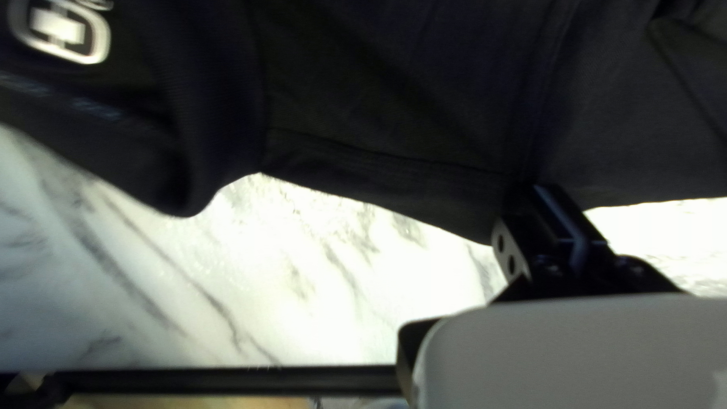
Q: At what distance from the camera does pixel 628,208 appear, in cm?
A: Estimated at 21.6 cm.
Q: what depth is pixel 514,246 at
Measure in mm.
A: It's roughly 125 mm from the lens.
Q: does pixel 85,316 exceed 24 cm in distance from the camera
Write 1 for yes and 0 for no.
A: 1
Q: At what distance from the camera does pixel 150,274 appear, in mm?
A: Maybe 288 mm.
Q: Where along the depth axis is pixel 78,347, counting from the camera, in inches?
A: It's 13.7 in away.
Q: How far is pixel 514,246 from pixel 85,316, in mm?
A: About 341 mm, straight-line.
